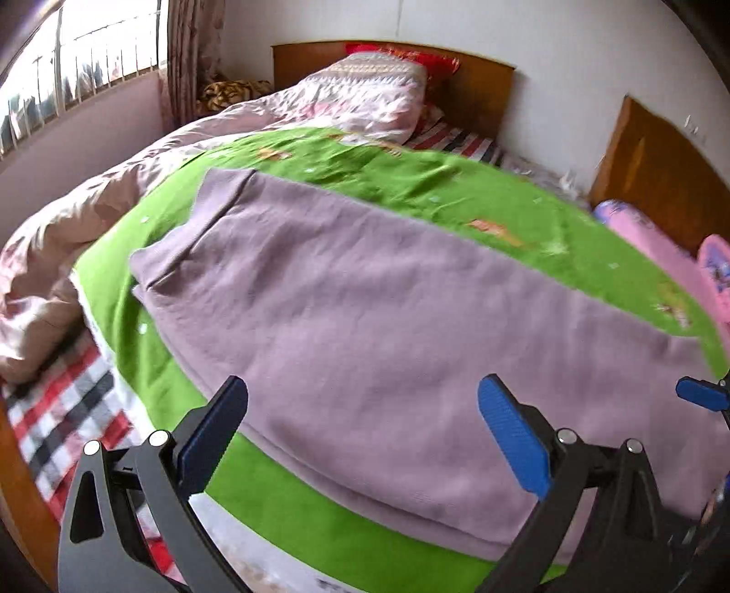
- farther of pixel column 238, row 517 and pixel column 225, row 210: pixel column 225, row 210
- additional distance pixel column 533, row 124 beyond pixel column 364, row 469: 917 millimetres
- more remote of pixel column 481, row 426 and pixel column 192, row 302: pixel column 192, row 302
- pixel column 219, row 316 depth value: 156 millimetres
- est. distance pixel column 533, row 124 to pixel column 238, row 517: 1640 millimetres
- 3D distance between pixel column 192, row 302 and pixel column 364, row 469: 144 millimetres
